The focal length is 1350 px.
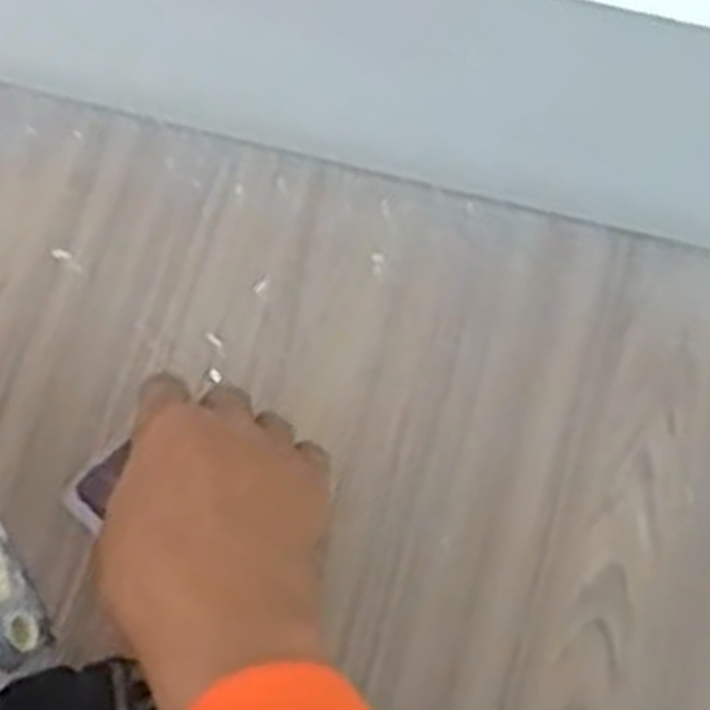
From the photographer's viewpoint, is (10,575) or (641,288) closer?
(10,575)

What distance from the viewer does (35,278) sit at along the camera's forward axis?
67.0cm

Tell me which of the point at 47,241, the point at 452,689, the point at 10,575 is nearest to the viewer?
the point at 10,575

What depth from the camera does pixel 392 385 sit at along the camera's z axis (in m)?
0.66

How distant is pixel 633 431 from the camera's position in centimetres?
65.1

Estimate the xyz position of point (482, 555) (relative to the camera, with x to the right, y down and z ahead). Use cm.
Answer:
(5.9, 9.3, 63.2)

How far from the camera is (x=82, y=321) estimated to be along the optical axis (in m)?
0.66

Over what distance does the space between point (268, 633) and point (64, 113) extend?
0.35 meters

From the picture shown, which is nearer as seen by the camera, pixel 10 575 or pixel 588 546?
pixel 10 575

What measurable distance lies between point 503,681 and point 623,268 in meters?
0.21

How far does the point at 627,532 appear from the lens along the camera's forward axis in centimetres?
63.5

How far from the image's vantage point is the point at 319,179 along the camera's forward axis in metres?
0.69

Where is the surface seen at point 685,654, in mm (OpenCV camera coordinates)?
(148, 135, 621)

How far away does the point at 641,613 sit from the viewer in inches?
24.64

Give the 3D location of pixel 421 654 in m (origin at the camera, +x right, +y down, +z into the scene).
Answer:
(0.030, 0.136, 0.618)

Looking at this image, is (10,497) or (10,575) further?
(10,497)

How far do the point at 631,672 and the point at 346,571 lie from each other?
135 mm

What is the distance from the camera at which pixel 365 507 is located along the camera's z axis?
0.64 meters

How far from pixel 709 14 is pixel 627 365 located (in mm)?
195

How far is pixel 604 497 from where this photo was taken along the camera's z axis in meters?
0.64

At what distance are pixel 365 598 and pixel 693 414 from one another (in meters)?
0.18

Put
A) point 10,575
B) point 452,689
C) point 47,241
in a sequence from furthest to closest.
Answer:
1. point 47,241
2. point 452,689
3. point 10,575

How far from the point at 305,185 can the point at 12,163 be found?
152 mm
